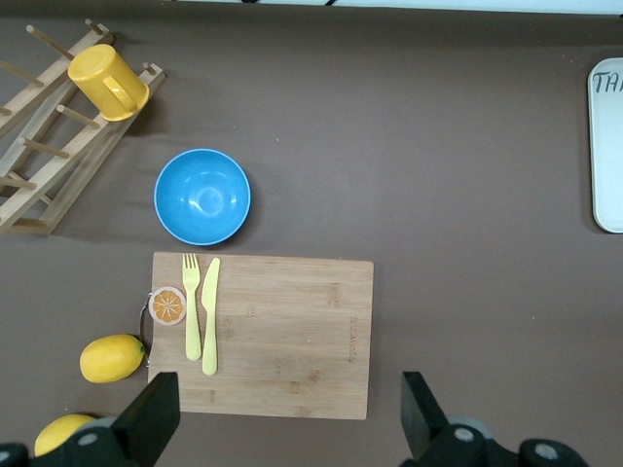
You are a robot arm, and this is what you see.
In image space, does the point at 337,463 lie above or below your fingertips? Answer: below
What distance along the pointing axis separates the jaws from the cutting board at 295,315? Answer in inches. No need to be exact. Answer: 15in
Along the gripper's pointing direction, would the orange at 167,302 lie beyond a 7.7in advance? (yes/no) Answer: yes
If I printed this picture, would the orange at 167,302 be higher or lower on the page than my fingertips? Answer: higher
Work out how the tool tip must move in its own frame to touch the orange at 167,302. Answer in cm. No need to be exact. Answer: left: 21cm, then down: 7cm, then forward: 39cm
